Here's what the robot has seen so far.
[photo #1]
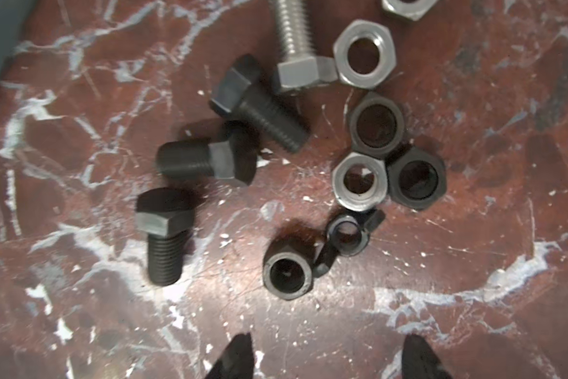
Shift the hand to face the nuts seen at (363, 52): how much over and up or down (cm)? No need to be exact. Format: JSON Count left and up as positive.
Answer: {"left_cm": -2, "up_cm": 6}
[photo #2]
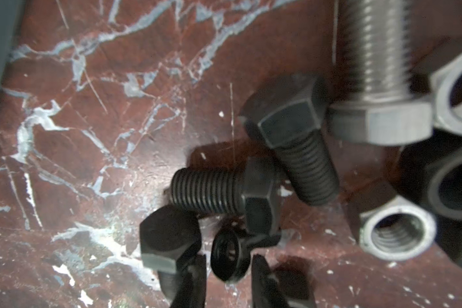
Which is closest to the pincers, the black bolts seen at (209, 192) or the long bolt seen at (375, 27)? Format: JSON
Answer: {"answer": "black bolts"}
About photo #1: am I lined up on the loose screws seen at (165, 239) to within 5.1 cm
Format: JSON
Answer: {"answer": false}
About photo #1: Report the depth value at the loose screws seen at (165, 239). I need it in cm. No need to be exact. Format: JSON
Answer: {"answer_cm": 15}
